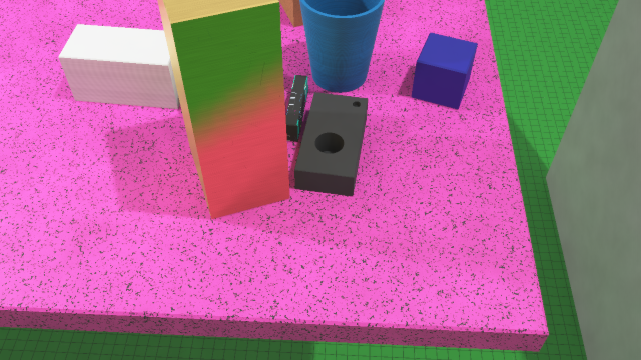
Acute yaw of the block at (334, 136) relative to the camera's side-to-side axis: 80 degrees
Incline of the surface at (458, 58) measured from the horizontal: 0 degrees
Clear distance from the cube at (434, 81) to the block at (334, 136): 5 cm
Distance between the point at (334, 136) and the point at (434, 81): 11 cm
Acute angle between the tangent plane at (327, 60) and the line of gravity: 7 degrees
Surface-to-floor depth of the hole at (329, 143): 2 cm
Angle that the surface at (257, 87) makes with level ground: 90 degrees
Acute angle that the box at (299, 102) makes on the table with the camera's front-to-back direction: 7 degrees
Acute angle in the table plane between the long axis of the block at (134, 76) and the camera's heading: 84 degrees
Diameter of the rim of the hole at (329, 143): 2 cm
